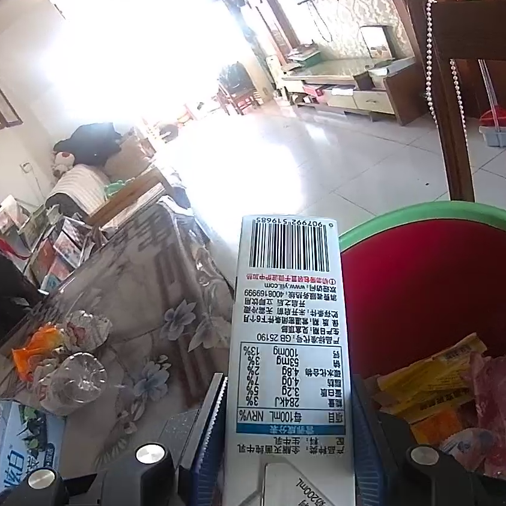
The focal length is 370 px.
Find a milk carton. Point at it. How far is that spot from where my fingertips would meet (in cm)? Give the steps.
Where the fingertips would meet: pixel (289, 397), depth ≈ 12.9 cm
Milk carton: pixel (289, 359), depth ≈ 10.9 cm
Ahead = object depth - fingertip depth = 10.9 - 12.9 = -2.0 cm
Right of the fingertips ≈ 0.0 cm
Down from the fingertips ≈ -1.7 cm
Total distance = √(ahead² + right² + down²) = √((-2.0)² + 0.0² + (-1.7)²) = 2.6 cm
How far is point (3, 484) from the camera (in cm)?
16.2
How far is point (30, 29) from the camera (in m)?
2.062
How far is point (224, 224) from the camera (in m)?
2.393
